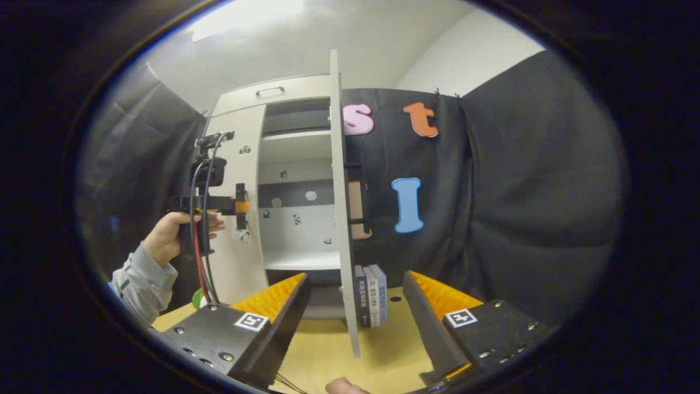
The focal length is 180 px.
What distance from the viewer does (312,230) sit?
2.509 ft

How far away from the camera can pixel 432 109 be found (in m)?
0.911

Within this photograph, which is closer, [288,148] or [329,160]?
[288,148]

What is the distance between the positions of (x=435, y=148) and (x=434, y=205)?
0.361 meters

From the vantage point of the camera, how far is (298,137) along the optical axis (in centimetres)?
52.7

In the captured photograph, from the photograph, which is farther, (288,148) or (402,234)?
(402,234)

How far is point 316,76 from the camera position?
561mm

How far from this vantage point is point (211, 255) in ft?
1.443

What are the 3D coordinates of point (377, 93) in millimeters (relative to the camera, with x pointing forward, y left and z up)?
(936, -163, 732)

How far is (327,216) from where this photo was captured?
2.540 ft

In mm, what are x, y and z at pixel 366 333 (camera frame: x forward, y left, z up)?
(496, -56, -585)

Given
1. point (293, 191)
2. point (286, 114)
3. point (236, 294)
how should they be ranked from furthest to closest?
point (293, 191) > point (286, 114) > point (236, 294)

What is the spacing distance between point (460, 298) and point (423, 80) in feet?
6.782

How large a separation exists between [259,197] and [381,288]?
67.2 cm

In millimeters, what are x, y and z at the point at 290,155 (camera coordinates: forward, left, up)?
(691, 245, 193)

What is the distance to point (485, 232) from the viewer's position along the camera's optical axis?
2.452ft

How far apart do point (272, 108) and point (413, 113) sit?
0.769 meters

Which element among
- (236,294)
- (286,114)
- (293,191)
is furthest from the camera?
(293,191)

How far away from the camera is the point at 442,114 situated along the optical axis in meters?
0.891

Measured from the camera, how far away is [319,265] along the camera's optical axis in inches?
18.92

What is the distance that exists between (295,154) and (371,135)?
423 millimetres

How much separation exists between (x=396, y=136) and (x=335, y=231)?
63.6 centimetres

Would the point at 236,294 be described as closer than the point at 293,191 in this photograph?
Yes
